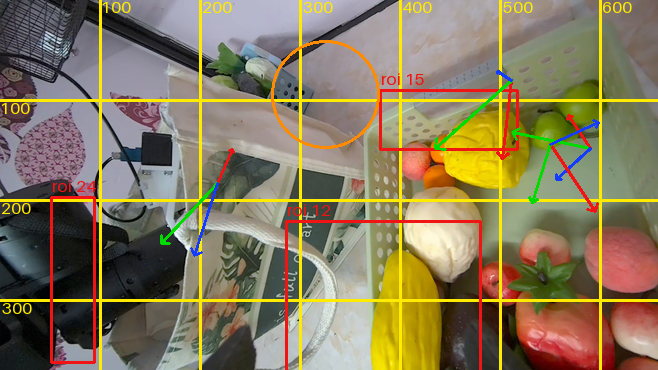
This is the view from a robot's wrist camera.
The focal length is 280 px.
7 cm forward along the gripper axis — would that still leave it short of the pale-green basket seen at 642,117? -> Yes
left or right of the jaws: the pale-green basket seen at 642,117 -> right
